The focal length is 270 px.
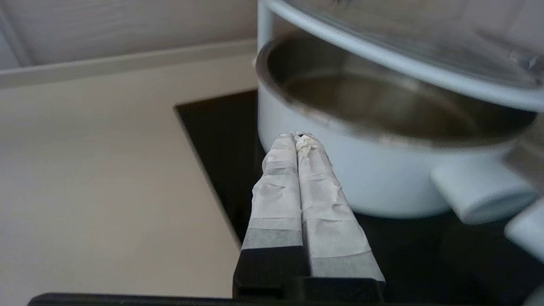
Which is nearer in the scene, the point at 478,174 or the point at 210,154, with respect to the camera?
the point at 478,174

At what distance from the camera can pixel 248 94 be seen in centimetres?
49.8

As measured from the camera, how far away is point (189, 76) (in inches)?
21.51

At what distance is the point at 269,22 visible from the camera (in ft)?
1.817

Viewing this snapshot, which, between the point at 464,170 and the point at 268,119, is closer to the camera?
the point at 464,170

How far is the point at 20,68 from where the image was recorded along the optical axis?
514mm

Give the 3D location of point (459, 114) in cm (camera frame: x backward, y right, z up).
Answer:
(-37.7, 25.9, 5.5)

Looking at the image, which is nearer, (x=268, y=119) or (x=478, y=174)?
(x=478, y=174)

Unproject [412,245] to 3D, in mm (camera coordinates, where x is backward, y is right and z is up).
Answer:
(-271, 139, -91)

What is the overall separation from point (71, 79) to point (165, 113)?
0.238 meters

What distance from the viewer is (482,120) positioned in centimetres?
33.8

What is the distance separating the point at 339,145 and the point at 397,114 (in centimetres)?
23.0

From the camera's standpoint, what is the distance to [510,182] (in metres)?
0.220

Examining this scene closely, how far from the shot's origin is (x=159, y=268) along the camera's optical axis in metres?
0.246

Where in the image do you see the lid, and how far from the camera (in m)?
(403,59), 0.216 m

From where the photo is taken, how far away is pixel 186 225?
0.925ft

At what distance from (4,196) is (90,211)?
0.346 feet

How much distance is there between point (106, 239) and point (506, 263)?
390 mm
